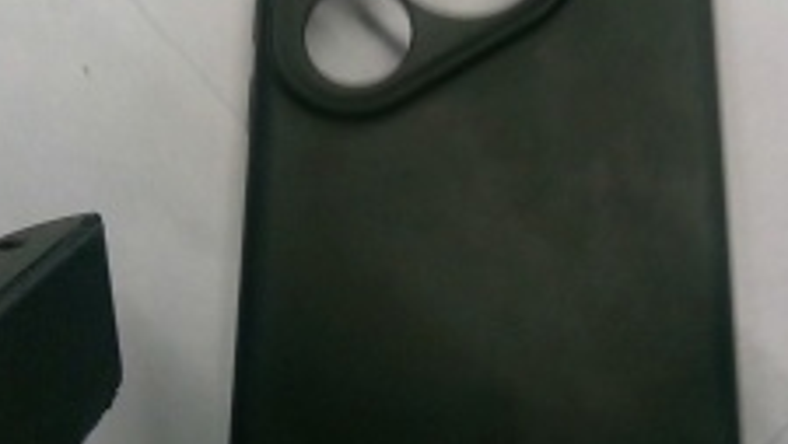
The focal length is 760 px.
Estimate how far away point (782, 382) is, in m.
0.126
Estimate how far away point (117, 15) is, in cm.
14.1
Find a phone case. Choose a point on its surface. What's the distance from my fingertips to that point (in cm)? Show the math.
Where the fingertips would meet: at (479, 246), depth ≈ 11.2 cm
Phone case: at (485, 256), depth ≈ 12.2 cm
Forward = object depth - fingertip depth = 12.2 - 11.2 = 1.0 cm
Right of the fingertips ≈ 0.2 cm
Down from the fingertips ≈ 0.2 cm
Distance = sqrt(forward^2 + right^2 + down^2) = sqrt(1.0^2 + 0.2^2 + 0.2^2) = 1.0 cm
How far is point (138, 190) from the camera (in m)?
0.134
